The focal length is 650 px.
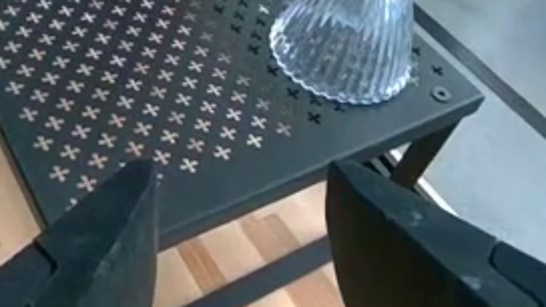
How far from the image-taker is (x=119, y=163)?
248 millimetres

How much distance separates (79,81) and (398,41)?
0.141 m

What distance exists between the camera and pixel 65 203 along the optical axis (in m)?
0.231

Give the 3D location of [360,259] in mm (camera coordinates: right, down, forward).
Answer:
(11, 14, 94)

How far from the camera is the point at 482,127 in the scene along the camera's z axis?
70.57 inches

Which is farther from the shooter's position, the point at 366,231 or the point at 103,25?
the point at 103,25

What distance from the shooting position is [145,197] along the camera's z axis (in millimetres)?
90

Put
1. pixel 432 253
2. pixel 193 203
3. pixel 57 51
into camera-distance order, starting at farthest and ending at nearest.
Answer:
pixel 57 51 > pixel 193 203 > pixel 432 253

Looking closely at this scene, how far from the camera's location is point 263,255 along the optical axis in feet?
1.311

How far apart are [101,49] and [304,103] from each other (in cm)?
9.4

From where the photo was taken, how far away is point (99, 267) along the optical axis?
68mm

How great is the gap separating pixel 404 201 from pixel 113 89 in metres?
0.201

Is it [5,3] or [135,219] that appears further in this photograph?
[5,3]

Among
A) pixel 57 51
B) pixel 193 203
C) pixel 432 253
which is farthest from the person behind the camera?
pixel 57 51

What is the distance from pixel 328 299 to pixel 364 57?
16.3cm

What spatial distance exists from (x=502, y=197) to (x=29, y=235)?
1.449 meters

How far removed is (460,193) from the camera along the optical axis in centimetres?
162.3

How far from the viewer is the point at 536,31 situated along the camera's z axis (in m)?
2.149

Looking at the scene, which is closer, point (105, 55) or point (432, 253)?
point (432, 253)

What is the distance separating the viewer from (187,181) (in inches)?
9.88

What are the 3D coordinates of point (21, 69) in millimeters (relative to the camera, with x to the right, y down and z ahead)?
(-107, -35, 264)

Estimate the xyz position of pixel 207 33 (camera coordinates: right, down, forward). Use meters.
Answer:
(-0.032, -0.058, 0.307)
